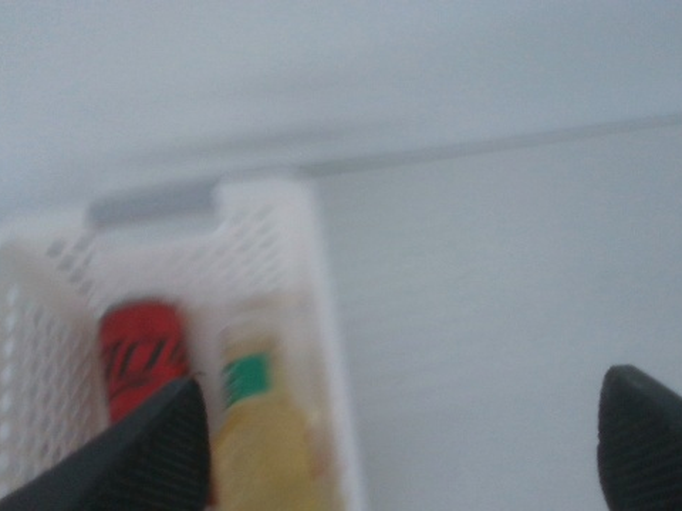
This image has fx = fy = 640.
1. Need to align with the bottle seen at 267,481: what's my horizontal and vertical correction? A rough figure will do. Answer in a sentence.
The alignment correction needed for the bottle seen at 267,481 in the gripper's own frame is 70 millimetres to the left and 191 millimetres down.
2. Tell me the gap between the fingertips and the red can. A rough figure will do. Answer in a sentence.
The straight-line distance between the gripper tips and the red can is 359 millimetres.
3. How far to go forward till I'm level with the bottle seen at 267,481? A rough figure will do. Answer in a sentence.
Moving straight along its axis, the tool tip reaches the level of the bottle seen at 267,481 after 202 millimetres.
